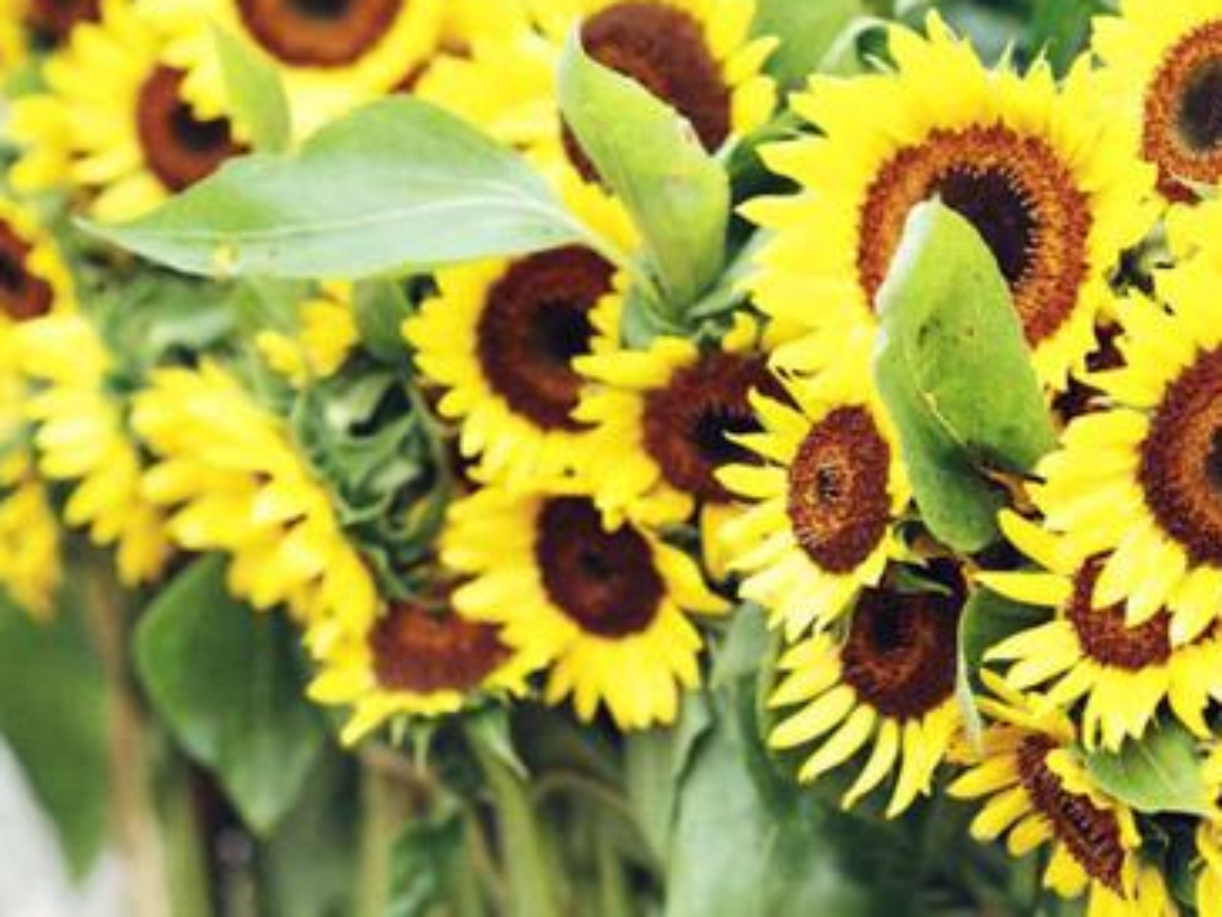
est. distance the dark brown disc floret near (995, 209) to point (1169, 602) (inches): 5
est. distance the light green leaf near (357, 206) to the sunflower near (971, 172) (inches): 8
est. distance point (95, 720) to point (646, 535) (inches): 15
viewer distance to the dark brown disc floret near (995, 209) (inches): 39
